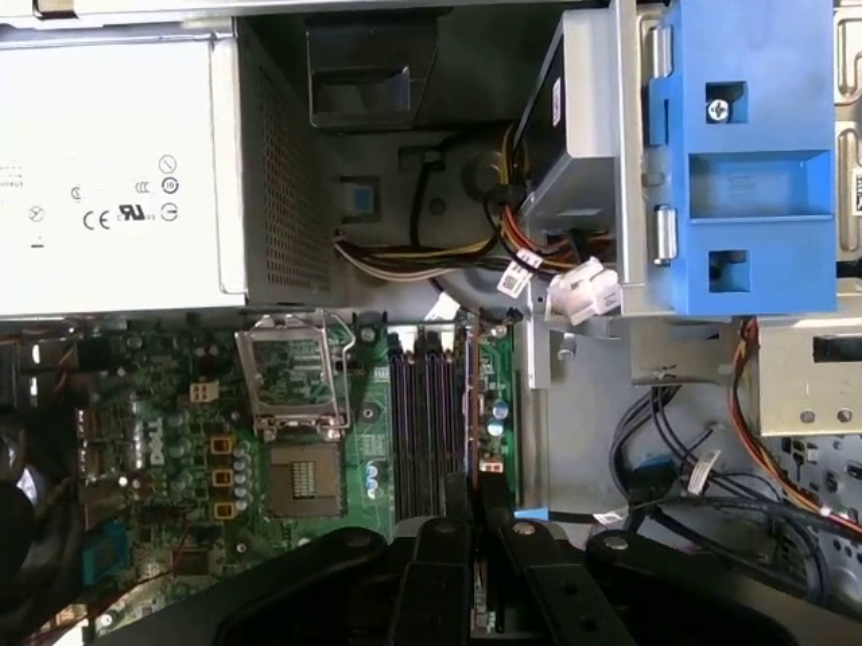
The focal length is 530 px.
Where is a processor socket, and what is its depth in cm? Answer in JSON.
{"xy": [299, 471], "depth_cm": 29.7}
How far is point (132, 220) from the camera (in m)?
0.152
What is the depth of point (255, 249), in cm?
16.0
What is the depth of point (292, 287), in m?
0.199
